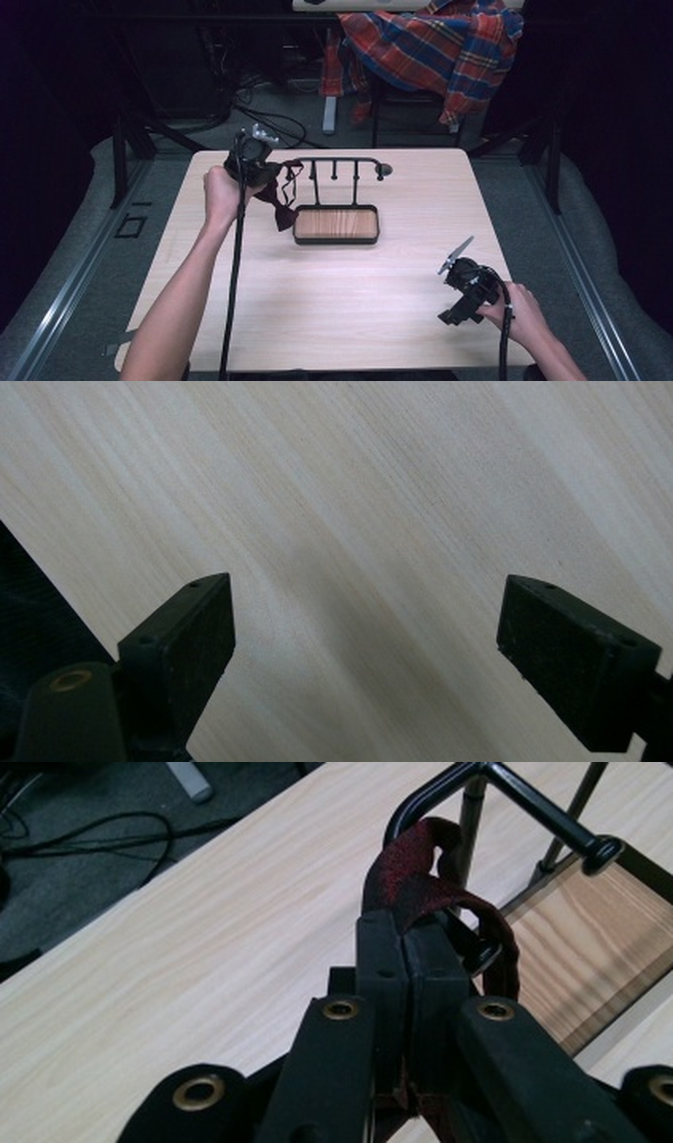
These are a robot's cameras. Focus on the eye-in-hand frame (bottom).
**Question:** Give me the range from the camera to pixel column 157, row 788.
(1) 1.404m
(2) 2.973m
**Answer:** 1

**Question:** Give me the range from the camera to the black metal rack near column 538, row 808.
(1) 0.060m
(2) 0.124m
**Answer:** 2

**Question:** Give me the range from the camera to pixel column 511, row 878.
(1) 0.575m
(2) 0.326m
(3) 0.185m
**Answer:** 2

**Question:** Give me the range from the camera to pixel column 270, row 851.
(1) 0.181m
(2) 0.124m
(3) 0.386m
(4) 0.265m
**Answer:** 3

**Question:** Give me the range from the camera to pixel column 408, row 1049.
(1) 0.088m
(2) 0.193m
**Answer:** 1

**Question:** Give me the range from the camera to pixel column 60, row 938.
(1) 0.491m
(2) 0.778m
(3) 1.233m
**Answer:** 3

